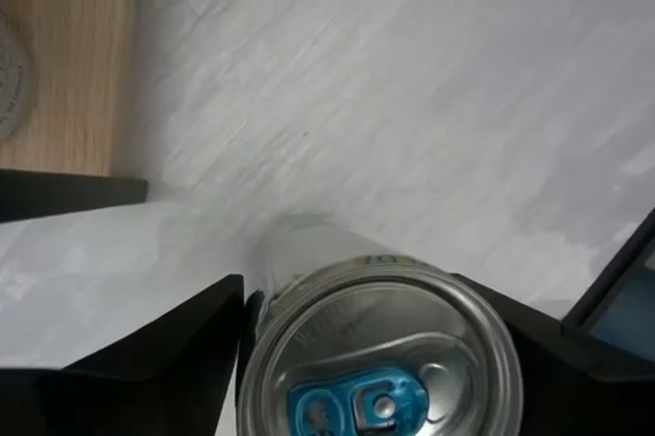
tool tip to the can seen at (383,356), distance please 3.5 cm.
